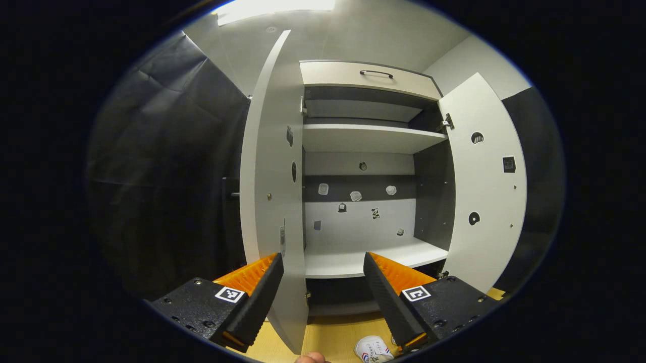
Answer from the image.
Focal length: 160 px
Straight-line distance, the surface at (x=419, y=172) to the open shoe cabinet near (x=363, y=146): 287 mm.
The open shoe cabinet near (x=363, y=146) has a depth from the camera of 566 mm.
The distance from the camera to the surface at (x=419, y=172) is 604 mm.
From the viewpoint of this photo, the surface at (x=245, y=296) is 60 mm away.
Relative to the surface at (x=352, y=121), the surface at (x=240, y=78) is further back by 332 mm.
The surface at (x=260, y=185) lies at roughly 133 mm from the camera.
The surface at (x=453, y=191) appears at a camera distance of 389 mm.
